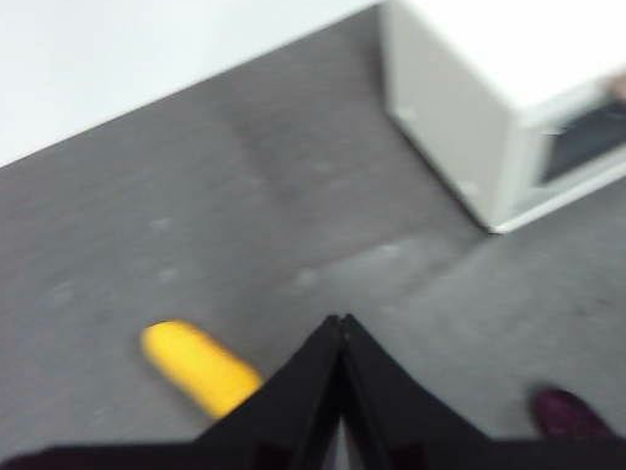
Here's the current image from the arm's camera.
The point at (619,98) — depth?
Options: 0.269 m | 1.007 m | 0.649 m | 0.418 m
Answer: 0.418 m
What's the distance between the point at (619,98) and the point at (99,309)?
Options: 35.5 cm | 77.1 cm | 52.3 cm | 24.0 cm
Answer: 52.3 cm
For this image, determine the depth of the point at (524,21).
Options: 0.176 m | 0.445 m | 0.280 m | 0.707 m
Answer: 0.445 m
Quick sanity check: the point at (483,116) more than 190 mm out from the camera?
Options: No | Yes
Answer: Yes
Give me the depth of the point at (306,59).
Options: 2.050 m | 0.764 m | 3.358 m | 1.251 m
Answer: 0.764 m
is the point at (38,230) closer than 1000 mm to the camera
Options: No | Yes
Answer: Yes
